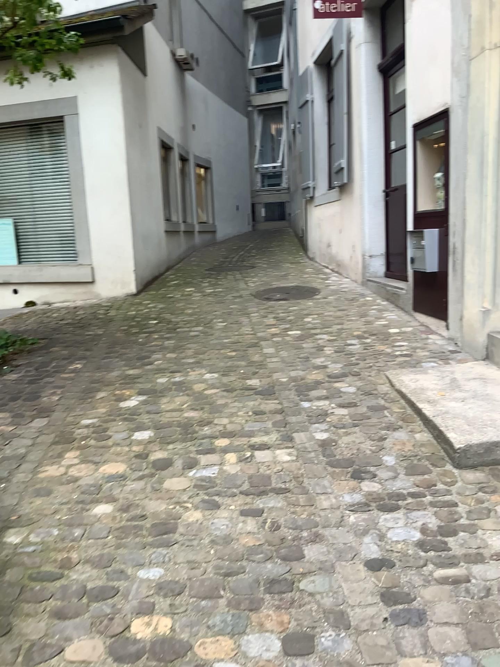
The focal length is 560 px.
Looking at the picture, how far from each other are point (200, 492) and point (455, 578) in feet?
3.41

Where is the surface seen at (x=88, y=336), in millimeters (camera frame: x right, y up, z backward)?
(-1369, -85, -4750)

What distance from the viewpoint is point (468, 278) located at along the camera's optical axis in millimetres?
3807

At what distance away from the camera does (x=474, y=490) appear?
7.51 feet

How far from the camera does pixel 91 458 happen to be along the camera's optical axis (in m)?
2.68

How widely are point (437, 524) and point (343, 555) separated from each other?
0.41 m

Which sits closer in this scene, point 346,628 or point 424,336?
point 346,628

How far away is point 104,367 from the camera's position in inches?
156

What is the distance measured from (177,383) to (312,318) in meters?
1.72

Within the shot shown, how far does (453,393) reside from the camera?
118 inches

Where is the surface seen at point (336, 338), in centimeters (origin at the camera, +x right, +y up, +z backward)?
(67, -10, -427)

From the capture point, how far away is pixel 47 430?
9.93ft

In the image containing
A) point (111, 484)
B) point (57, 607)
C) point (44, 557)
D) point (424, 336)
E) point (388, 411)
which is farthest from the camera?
point (424, 336)

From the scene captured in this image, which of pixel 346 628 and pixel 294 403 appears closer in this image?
pixel 346 628

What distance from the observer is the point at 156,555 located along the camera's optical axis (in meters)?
2.00

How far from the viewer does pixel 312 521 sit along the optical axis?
2170 millimetres

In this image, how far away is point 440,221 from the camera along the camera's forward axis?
448cm

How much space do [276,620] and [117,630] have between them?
49 centimetres

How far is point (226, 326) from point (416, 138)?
86.1 inches

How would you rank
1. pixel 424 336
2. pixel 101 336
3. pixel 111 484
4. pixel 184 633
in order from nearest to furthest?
1. pixel 184 633
2. pixel 111 484
3. pixel 424 336
4. pixel 101 336

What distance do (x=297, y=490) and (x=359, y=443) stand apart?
496mm

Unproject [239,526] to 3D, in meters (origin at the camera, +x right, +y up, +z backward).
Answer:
(-0.04, -0.77, -2.15)

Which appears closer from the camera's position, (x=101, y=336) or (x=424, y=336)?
(x=424, y=336)
